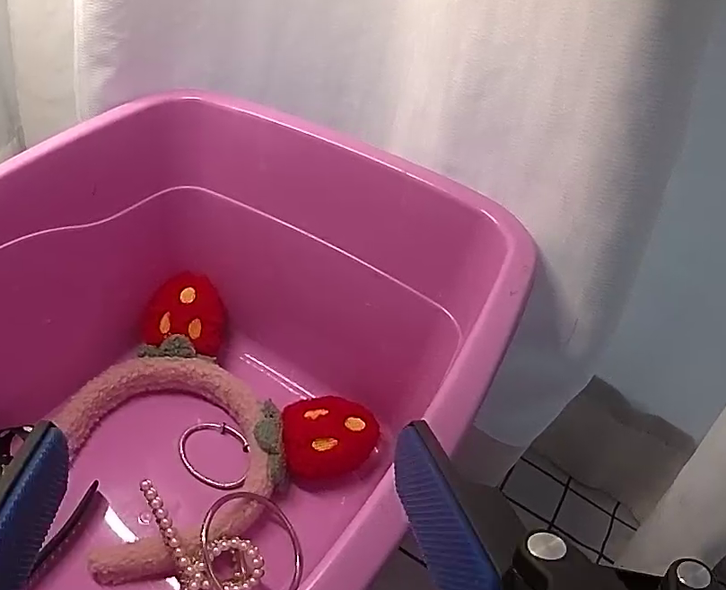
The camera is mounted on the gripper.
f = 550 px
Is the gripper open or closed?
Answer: The gripper is open.
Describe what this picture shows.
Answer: A gripper with blue-padded fingers is over a pink plastic tub holding a fuzzy headband with red strawberry decorations, some hoops and a string of pearl-like beads, with white fabric hanging behind it.
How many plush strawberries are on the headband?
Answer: There are two plush strawberries on the headband.
Camera distance of the pink plastic tub at (14, 247), in centimeters? Number only.
Answer: 26.0
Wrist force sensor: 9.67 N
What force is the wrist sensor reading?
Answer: The wrist force sensor reads 9.67 N.
